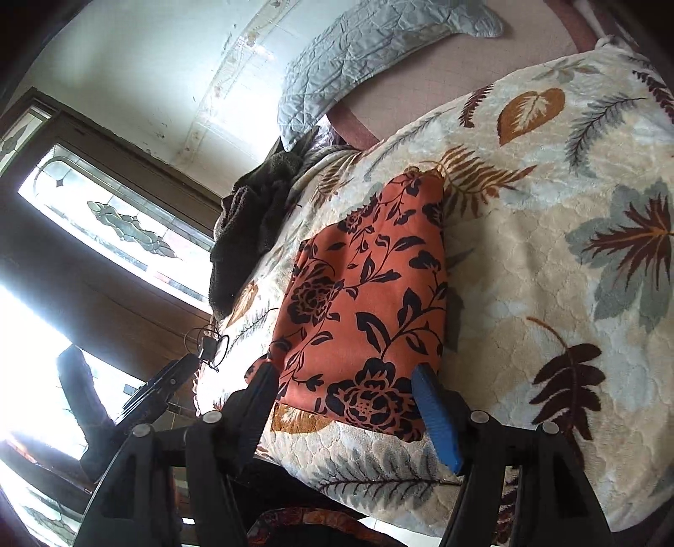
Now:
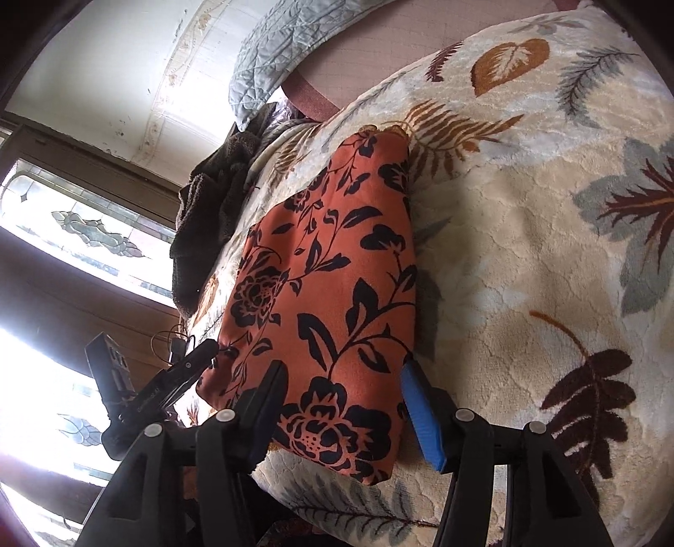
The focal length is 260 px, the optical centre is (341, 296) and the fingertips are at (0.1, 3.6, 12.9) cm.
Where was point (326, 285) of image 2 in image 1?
[381, 292]
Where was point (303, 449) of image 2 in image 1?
[357, 414]
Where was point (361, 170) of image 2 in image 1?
[408, 206]
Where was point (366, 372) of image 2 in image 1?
[411, 353]
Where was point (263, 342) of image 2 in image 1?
[322, 334]
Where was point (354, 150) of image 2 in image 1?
[402, 189]
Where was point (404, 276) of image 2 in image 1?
[439, 289]
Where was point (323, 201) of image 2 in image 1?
[374, 227]
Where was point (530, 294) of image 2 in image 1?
[528, 305]
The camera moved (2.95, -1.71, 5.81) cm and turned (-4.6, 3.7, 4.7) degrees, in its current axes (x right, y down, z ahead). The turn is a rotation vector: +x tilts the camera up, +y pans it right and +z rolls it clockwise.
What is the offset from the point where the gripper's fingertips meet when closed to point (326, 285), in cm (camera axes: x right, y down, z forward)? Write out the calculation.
Same point in image 1: (381, 292)
Lens distortion: small
With the camera's turn undone = (381, 292) rotated by (4.6, -3.7, -4.7) degrees = (363, 269)
Disparity in x = 363 - 326 = 37 px
Pixels from centre = 363 - 341 = 22 px
Depth = (focal length × move right - pixels from centre × move ahead) / disparity = (260 × 2.95 - 22 × 5.81) / 37 = (767 - 127.82) / 37 = 639.18 / 37 = 17.3 cm
Right of the camera = (x - centre x) × depth / focal length = (326 - 341) × 17.3 / 260 = -1.0 cm
Down from the camera = (y - centre y) × depth / focal length = (285 - 296) × 17.3 / 260 = -0.7 cm
From the fingertips = (right, down, depth) - fingertips = (-1.0, -0.7, 17.3) - (0.1, 3.6, 12.9) = (-1.1, -4.3, 4.4) cm
Between the fingers? no
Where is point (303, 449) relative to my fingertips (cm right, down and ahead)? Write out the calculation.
Same point in image 1: (357, 414)
Lens distortion: too large to triangulate
Depth by eye ≈ 13.7 cm
Right of the camera ≈ -2.3 cm
Down from the camera ≈ 9.3 cm
From the fingertips = (right, down, depth) - fingertips = (-2.3, 9.3, 13.7) - (0.1, 3.6, 12.9) = (-2.4, 5.7, 0.8) cm
Between the fingers? no
